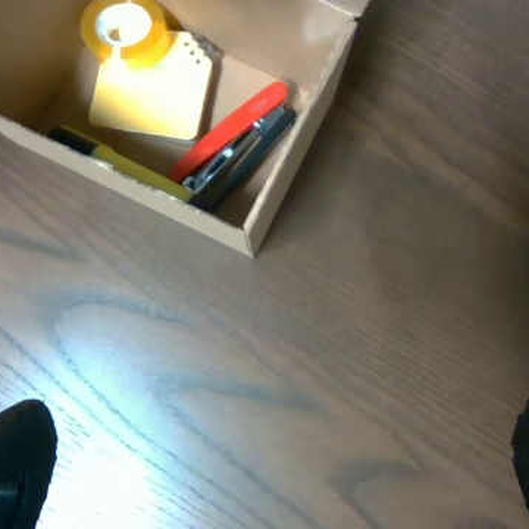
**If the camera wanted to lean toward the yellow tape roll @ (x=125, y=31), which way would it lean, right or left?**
left

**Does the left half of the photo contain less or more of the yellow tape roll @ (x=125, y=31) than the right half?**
more

